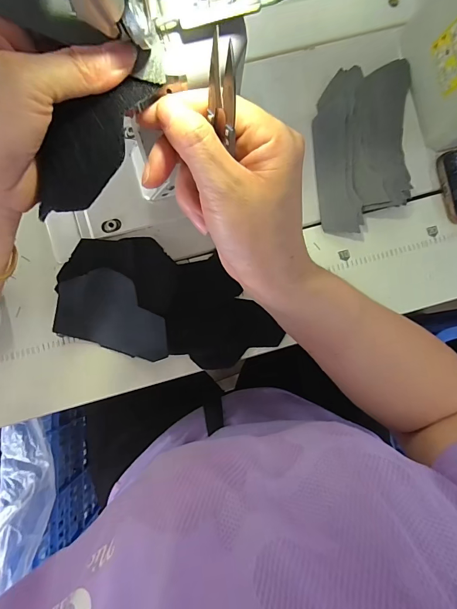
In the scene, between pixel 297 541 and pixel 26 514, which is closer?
pixel 297 541

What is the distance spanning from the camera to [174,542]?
173mm

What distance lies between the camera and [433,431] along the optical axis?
11.08 inches

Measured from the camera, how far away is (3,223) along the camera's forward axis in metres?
0.182

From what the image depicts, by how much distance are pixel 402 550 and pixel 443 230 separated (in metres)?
0.321

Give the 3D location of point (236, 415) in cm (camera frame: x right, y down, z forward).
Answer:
(0.9, 12.9, 40.5)

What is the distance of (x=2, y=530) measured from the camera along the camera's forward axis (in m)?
0.436

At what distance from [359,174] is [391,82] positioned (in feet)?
0.342

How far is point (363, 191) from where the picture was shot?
1.164ft

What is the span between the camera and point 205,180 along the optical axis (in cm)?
17.5

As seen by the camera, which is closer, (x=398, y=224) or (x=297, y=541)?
(x=297, y=541)

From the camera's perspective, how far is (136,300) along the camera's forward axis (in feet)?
1.125

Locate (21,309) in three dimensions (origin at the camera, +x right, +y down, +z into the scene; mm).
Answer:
(-206, 5, 345)

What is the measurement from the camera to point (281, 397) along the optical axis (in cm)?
44.7

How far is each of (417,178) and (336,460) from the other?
313 mm

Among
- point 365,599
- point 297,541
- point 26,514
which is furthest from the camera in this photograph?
point 26,514

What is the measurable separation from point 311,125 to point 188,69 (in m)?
0.217

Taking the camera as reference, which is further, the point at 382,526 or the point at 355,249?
the point at 355,249

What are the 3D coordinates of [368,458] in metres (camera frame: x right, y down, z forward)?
(0.081, 0.089, 0.202)

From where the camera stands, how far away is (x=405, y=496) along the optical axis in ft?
0.599

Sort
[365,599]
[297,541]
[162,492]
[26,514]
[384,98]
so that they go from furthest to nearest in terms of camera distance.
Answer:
[26,514], [384,98], [162,492], [297,541], [365,599]

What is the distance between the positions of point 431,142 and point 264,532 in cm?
39.4

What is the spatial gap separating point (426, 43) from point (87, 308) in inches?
16.33
